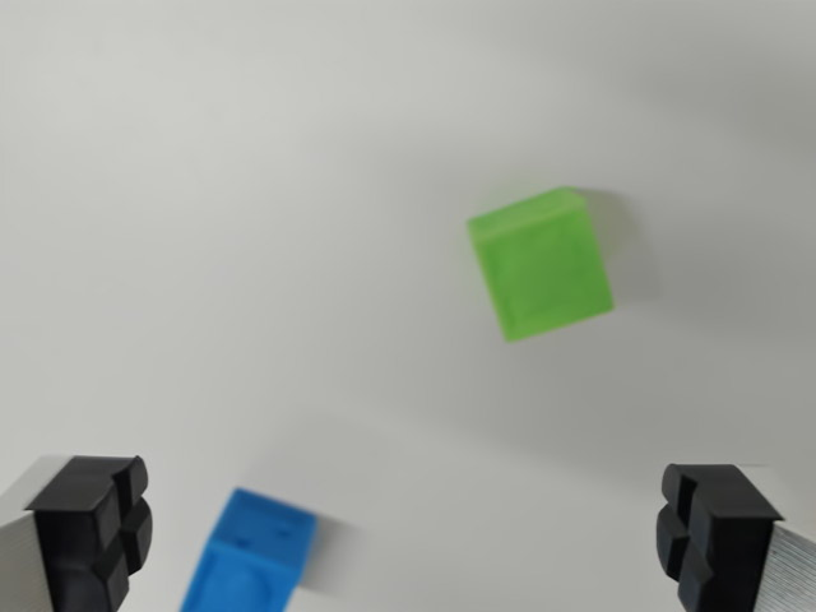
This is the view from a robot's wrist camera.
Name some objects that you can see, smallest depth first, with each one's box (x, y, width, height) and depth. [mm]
1. green block: [468, 189, 145, 151]; 305 mm
2. blue block: [182, 490, 134, 122]; 354 mm

